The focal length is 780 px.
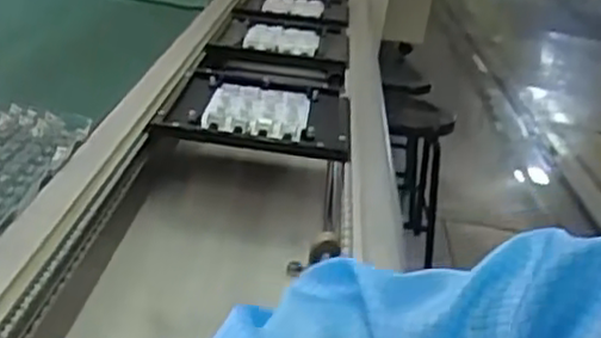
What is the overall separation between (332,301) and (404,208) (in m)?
2.327

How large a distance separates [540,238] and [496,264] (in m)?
0.029

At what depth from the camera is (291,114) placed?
102.9cm

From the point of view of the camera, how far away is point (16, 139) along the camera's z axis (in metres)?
0.765

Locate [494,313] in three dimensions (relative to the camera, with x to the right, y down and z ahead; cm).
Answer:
(8.1, 6.1, 33.2)

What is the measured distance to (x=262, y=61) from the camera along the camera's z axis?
1.344 m

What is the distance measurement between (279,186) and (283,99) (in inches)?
4.81

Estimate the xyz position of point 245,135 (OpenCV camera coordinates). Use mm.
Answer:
(-66, -39, 928)

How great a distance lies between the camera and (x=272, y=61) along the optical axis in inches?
53.09

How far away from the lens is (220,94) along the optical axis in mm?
1063

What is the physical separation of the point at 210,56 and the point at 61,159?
0.515 meters

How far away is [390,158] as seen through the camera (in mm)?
2554

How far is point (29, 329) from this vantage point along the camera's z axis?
1.895 feet

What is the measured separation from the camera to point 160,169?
972 mm

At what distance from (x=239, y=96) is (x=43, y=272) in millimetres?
519

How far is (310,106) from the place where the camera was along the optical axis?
105.3 centimetres

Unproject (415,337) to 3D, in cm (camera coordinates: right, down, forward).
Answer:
(4.5, 6.7, 31.2)
